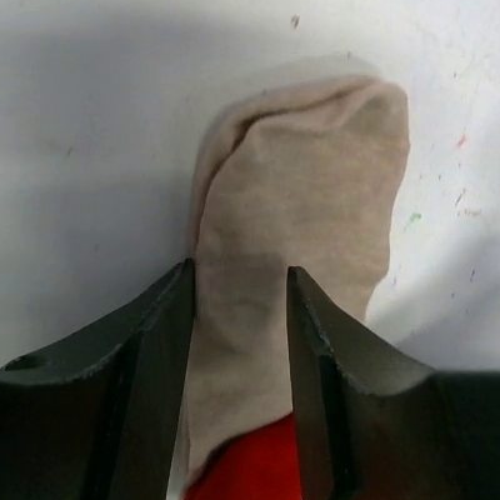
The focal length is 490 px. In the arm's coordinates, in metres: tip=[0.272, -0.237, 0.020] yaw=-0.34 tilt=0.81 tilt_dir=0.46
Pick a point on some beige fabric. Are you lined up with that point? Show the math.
Beige fabric: at (300, 175)
Spot straight below the gripper: (222, 264)
Offset right in the image ≈ 0.028 m
Offset up in the image ≈ 0.026 m
Image right, in the arm's axes = (cos(yaw), sin(yaw)) = (cos(-0.34), sin(-0.34)) = (0.943, -0.333)
Image up, in the arm's axes = (-sin(yaw), cos(yaw)) = (0.333, 0.943)
Move = offset right × image right + offset up × image up = 0.028 × (0.943, -0.333) + 0.026 × (0.333, 0.943) = (0.035, 0.015) m
New position = tip + move = (0.272, -0.237) + (0.035, 0.015) = (0.307, -0.222) m
Length of the move = √(0.035² + 0.015²) = 0.038 m
Lined up (within 0.02 m)? 0.038 ≥ 0.02, so no
